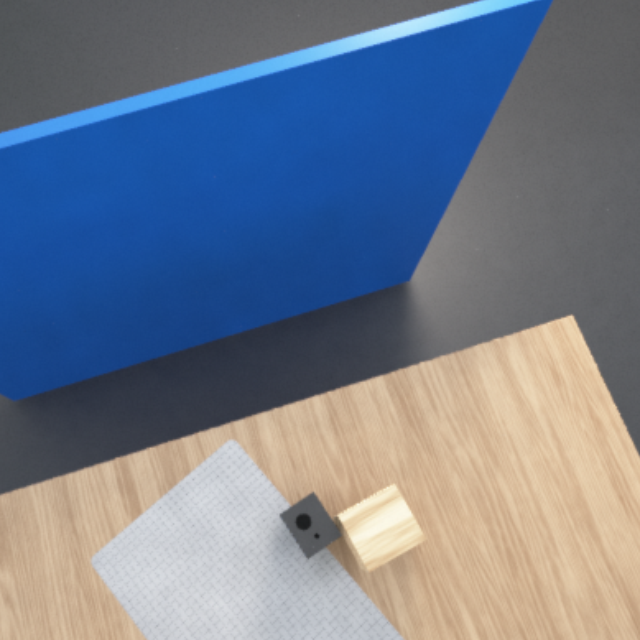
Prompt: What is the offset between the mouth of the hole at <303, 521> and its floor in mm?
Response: 21

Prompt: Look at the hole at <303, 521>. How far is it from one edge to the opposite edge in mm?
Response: 21

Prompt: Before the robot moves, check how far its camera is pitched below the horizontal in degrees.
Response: 71

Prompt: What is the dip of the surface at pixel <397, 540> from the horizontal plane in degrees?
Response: 0

